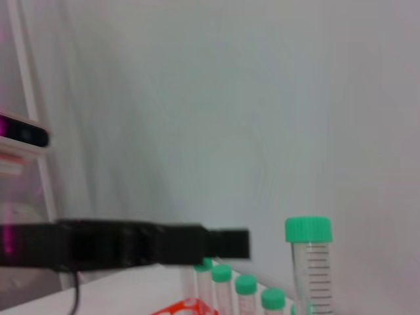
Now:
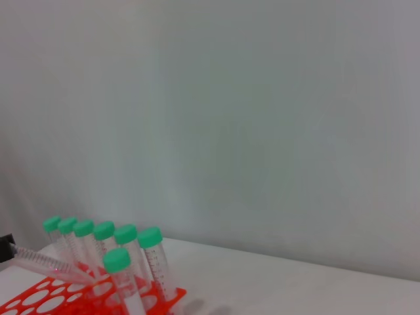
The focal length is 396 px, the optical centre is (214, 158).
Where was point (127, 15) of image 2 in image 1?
[303, 66]
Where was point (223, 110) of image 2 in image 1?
[390, 185]
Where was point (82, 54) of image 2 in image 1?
[240, 92]
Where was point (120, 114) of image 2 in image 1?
[263, 157]
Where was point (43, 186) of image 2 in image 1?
[159, 201]
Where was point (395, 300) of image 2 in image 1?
out of view
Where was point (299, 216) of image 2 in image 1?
out of view
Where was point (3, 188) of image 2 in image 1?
[119, 191]
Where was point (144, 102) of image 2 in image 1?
[294, 152]
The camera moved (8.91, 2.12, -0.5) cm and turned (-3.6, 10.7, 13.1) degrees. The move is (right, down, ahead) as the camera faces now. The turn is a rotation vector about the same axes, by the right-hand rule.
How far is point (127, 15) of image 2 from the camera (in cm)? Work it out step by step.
In image 1: (303, 66)
Lens distortion: small
Without the rotation = (303, 66) rotated by (3.6, -10.7, -13.1) degrees = (203, 32)
Disparity in x = 203 − 127 = 76 px
Pixels from centre = 203 − 214 = -11 px
Depth = (focal length × move right − pixels from centre × move ahead) / disparity = (396 × 8.91 − (-11) × (-0.5)) / 76 = (3528.36 − 5.5) / 76 = 3522.86 / 76 = 46.4 cm
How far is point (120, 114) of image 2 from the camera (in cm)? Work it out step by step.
In image 1: (263, 157)
Lens distortion: small
Without the rotation = (263, 157) rotated by (3.6, -10.7, -13.1) degrees = (185, 130)
Disparity in x = 185 − 120 = 65 px
Pixels from centre = 185 − 214 = -29 px
Depth = (focal length × move right − pixels from centre × move ahead) / disparity = (396 × 8.91 − (-29) × (-0.5)) / 65 = (3528.36 − 14.5) / 65 = 3513.86 / 65 = 54.1 cm
